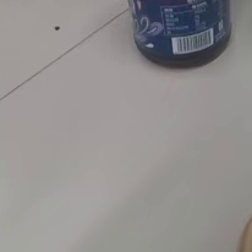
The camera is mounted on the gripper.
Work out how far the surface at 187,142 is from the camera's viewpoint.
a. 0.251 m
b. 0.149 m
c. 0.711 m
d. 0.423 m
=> a. 0.251 m
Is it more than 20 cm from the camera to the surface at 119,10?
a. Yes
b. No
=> a. Yes
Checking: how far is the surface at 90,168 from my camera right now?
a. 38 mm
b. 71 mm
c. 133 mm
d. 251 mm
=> d. 251 mm
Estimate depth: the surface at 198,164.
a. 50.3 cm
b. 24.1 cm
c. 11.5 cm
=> b. 24.1 cm
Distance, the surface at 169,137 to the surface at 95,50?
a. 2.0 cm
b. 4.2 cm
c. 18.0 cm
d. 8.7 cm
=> d. 8.7 cm
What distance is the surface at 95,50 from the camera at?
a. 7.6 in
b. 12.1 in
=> b. 12.1 in
